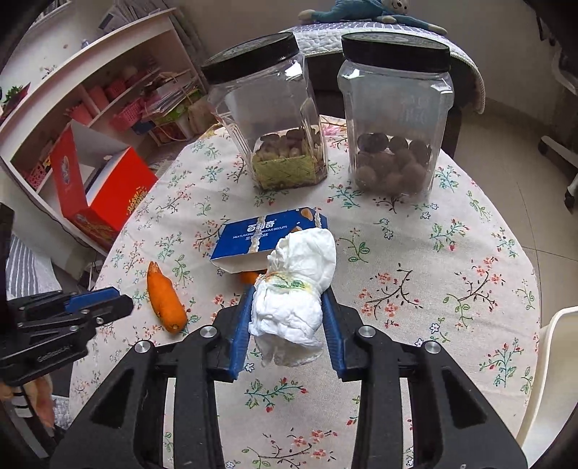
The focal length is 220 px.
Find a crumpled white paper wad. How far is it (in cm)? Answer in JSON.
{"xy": [296, 288], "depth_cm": 9.8}
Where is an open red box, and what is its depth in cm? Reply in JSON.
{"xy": [108, 194], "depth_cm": 48.4}
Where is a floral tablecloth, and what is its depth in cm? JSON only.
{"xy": [415, 274], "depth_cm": 17.1}
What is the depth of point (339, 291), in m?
0.184
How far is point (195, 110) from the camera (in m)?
0.925
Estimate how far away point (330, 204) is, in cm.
23.1
